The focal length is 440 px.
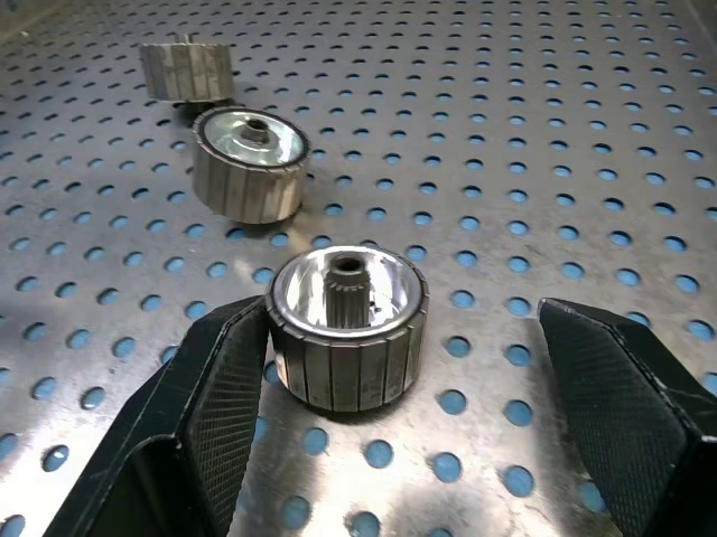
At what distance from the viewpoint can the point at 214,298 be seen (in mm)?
130

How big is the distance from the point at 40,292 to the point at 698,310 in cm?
19.1

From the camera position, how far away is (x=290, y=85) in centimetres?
20.8

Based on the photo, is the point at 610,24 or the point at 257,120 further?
the point at 610,24

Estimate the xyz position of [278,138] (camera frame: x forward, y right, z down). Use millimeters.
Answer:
(139, -22, -41)

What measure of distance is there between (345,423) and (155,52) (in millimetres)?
156

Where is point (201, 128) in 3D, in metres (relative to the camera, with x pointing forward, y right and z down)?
(0.133, -0.044, -0.043)

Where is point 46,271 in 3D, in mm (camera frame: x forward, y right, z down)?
(142, -97, 1)

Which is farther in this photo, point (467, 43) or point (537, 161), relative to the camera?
point (467, 43)

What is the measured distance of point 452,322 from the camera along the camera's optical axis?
118 millimetres

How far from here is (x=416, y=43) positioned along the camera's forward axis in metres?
0.23

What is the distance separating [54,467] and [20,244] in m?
0.09

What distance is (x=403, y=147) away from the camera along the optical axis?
16.9 centimetres

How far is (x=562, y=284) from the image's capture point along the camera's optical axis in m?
0.12

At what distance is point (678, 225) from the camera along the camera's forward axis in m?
0.13

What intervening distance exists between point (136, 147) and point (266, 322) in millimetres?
129

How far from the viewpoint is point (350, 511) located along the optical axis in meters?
0.09

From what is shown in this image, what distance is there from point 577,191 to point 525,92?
0.07 metres

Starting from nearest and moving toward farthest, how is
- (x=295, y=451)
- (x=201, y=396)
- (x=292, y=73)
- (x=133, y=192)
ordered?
(x=201, y=396) < (x=295, y=451) < (x=133, y=192) < (x=292, y=73)

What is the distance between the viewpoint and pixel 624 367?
0.234ft

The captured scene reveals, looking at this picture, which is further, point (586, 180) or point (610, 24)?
point (610, 24)

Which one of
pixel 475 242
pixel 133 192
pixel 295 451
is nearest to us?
pixel 295 451

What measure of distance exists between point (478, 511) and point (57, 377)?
0.360 feet
